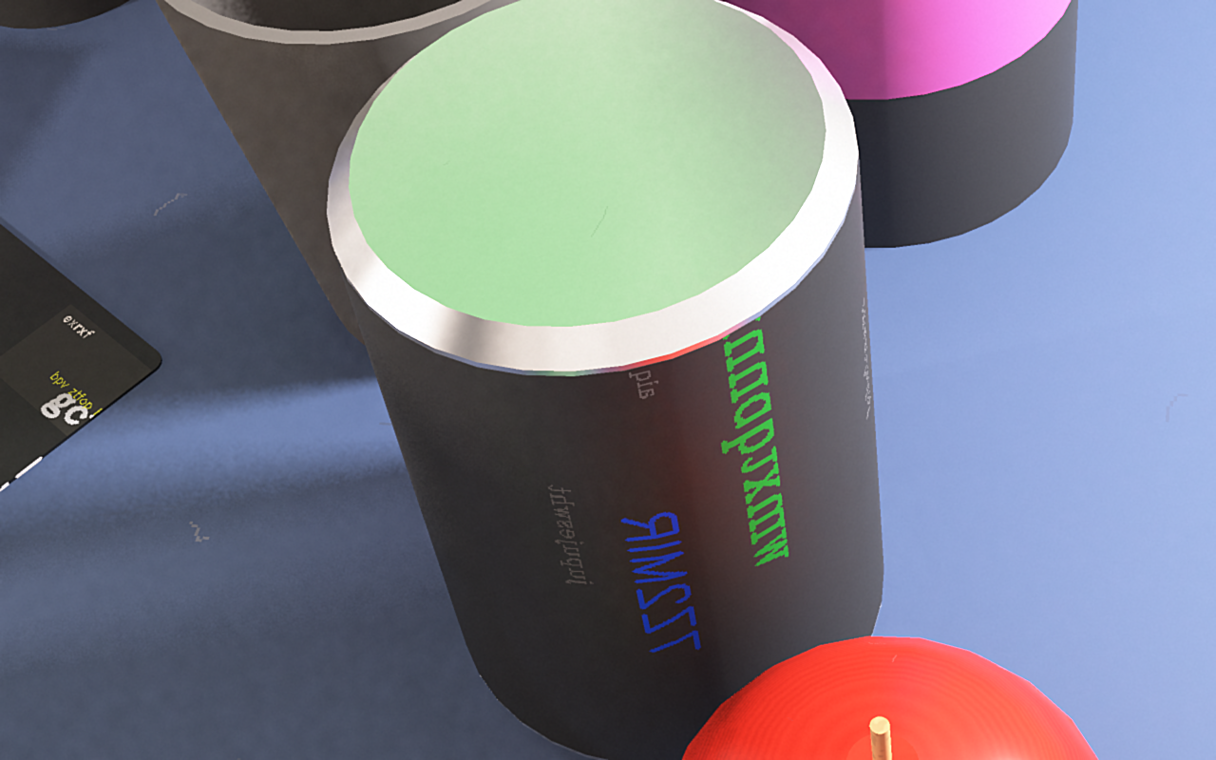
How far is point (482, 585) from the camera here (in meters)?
0.331

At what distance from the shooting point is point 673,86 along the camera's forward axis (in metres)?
0.302

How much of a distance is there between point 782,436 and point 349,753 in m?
0.112

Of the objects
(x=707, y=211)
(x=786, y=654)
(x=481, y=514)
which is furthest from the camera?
(x=786, y=654)

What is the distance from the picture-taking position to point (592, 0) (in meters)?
0.316

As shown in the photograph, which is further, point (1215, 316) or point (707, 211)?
point (1215, 316)

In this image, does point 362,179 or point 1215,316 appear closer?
point 362,179

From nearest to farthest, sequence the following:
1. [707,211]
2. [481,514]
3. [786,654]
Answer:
[707,211] < [481,514] < [786,654]

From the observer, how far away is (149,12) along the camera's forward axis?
503 mm

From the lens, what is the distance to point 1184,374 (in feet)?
1.302

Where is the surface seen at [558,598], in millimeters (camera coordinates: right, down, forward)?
(-7, 32, 320)

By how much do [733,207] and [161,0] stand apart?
12.0 cm

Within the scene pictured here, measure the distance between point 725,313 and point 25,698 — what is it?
173 mm

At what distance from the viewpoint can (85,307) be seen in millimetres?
444

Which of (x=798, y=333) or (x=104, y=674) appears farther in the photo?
(x=104, y=674)

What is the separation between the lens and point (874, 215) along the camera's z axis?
0.420 m

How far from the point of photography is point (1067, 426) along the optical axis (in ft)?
1.290

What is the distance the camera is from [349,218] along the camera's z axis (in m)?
0.296

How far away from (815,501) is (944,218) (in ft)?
0.392

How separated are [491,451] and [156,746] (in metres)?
0.114

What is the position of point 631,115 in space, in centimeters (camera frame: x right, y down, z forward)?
(0.3, -3.7, 30.0)

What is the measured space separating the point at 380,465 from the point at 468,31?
116 mm

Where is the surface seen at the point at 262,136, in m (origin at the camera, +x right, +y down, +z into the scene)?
(-0.059, -0.042, 0.371)
